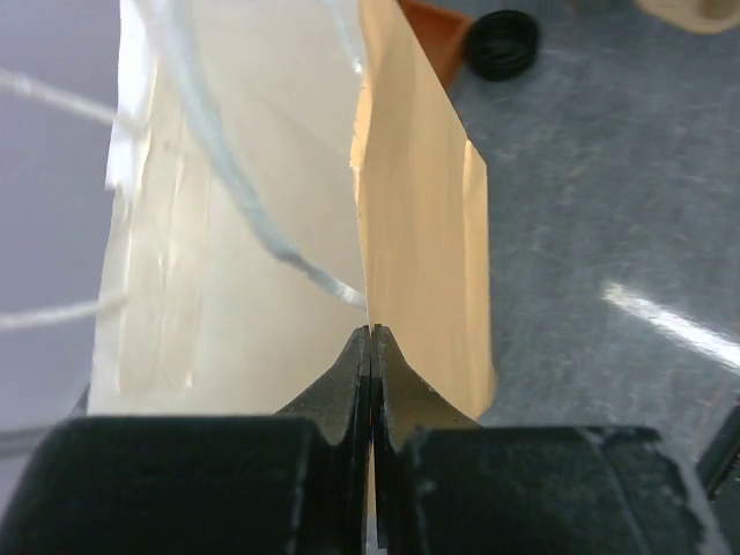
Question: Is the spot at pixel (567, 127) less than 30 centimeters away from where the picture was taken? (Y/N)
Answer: N

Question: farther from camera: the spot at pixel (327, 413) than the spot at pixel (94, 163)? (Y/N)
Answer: N

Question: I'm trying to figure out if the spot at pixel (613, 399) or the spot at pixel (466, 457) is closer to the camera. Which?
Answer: the spot at pixel (466, 457)

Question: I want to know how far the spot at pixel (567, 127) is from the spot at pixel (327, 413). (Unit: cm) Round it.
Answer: about 56 centimeters

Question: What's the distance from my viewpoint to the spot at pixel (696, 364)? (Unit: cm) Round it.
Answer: about 46 centimeters

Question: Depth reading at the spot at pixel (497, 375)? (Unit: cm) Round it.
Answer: about 52 centimeters

